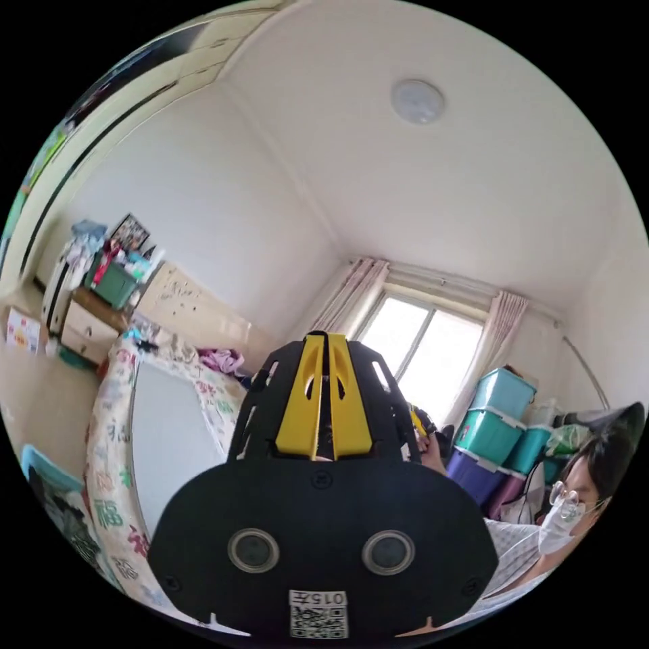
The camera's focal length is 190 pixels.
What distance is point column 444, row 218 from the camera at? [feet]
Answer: 5.0
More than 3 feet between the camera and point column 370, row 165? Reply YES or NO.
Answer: YES
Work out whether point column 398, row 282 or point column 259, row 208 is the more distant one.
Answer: point column 398, row 282
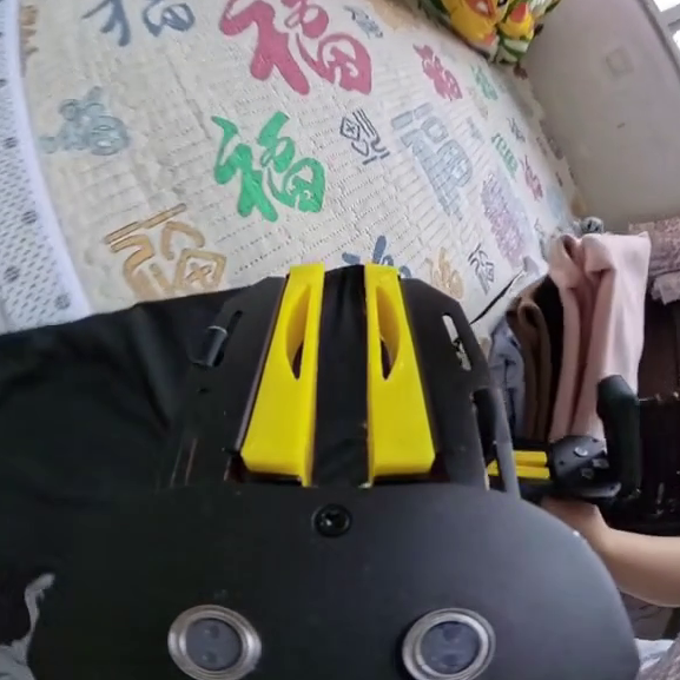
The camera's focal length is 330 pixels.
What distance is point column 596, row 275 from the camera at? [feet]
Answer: 0.9
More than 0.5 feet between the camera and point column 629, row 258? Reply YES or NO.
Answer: YES
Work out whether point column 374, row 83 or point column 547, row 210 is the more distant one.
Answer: point column 547, row 210
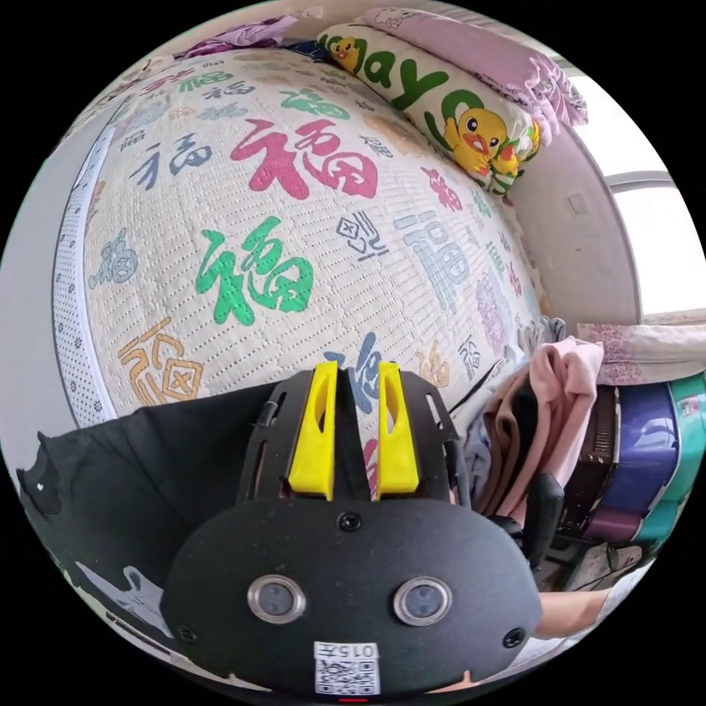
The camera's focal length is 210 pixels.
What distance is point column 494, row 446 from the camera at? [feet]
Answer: 0.6
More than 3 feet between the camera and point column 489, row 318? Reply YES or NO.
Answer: NO
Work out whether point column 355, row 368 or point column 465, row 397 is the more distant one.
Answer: point column 465, row 397
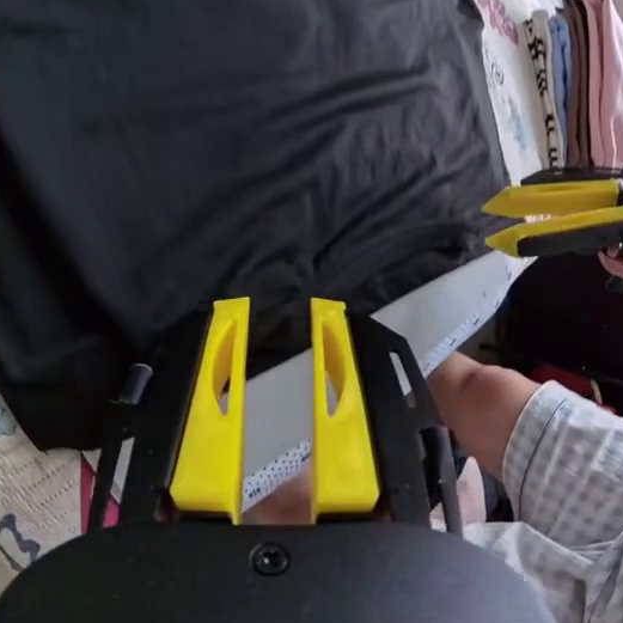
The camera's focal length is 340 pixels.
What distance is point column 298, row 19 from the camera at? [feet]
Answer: 0.6
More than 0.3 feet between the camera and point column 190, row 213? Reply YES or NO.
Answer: YES
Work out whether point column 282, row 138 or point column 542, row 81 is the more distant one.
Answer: point column 542, row 81
